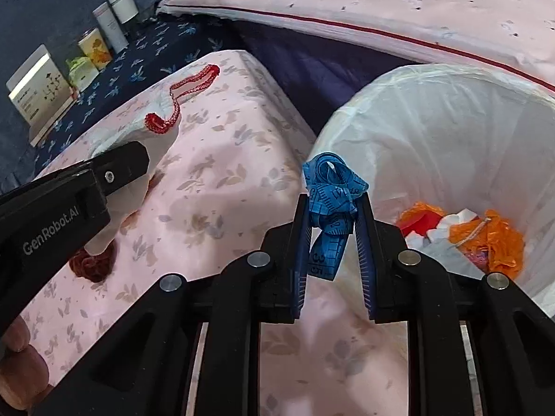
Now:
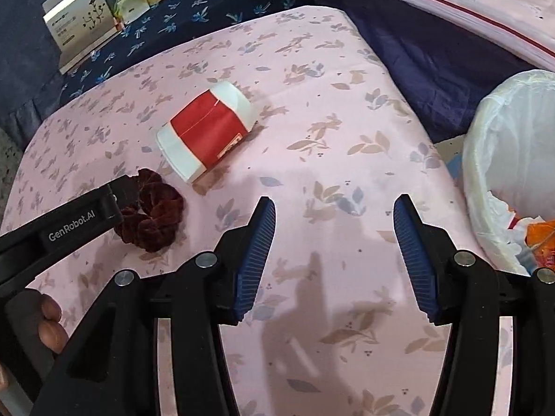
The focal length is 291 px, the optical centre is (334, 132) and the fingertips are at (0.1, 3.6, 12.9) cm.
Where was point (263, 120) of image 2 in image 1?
[164, 168]
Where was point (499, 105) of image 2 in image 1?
[350, 116]
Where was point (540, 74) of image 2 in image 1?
[406, 70]
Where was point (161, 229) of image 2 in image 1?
[97, 264]
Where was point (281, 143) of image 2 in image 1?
[173, 185]
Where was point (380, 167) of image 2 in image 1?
[237, 195]
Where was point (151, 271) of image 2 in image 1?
[98, 296]
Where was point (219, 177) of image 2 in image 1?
[134, 219]
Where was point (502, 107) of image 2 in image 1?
[355, 116]
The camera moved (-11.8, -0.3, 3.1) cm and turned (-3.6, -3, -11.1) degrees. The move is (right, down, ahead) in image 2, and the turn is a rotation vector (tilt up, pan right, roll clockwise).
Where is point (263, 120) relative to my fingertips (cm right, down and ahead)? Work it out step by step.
Match in image 1: (164, 168)
Lens distortion: too large to triangulate
Depth ~ 27.7 cm
Right of the camera = (x - centre x) * depth / focal length = (263 - 334) * 27.7 / 291 = -6.8 cm
Down from the camera = (y - centre y) * depth / focal length = (120 - 132) * 27.7 / 291 = -1.1 cm
Offset = (right, down, depth) - fingertips = (-6.8, -1.1, 27.7) - (0.1, 3.6, 12.9) = (-6.9, -4.7, 14.8) cm
Between the fingers? no
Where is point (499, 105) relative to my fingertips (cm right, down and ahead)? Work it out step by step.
Match in image 1: (350, 116)
Lens distortion: too large to triangulate
Depth ~ 23.3 cm
Right of the camera ~ 15.0 cm
Down from the camera ~ -2.4 cm
Offset = (right, down, depth) - fingertips = (15.0, -2.4, 23.3) - (0.1, 3.6, 12.9) = (14.9, -6.0, 10.4) cm
Between the fingers? no
